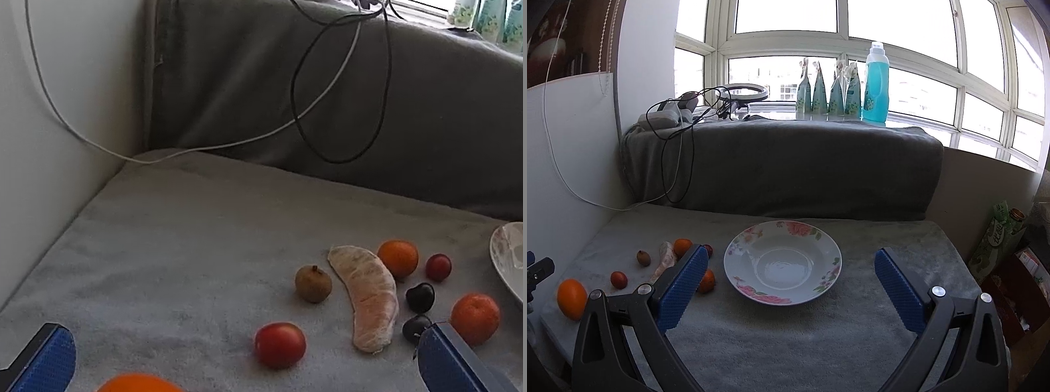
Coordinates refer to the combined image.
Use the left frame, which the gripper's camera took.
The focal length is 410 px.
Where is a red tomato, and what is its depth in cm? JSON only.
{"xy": [279, 344], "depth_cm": 25.1}
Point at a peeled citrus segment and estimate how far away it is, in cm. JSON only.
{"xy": [365, 299], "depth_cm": 31.0}
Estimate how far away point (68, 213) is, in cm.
35.5
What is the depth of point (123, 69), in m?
0.408
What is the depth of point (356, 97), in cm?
43.5
